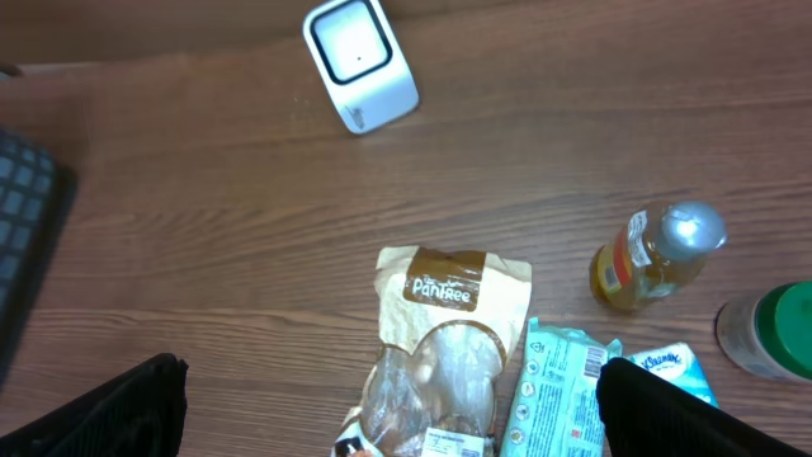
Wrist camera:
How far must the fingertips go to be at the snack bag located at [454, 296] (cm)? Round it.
about 29 centimetres
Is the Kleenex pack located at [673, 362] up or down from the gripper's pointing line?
down
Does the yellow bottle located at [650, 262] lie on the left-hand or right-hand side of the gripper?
right
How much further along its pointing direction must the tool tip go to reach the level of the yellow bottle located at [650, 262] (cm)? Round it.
about 15 centimetres
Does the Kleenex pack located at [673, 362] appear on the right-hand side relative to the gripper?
yes
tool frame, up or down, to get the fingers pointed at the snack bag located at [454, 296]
down
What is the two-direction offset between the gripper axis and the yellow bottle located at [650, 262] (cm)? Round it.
right: 15 centimetres, then down: 5 centimetres
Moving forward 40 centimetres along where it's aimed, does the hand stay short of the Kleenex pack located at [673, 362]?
no
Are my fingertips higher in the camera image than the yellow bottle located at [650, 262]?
no
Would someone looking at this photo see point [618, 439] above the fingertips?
no
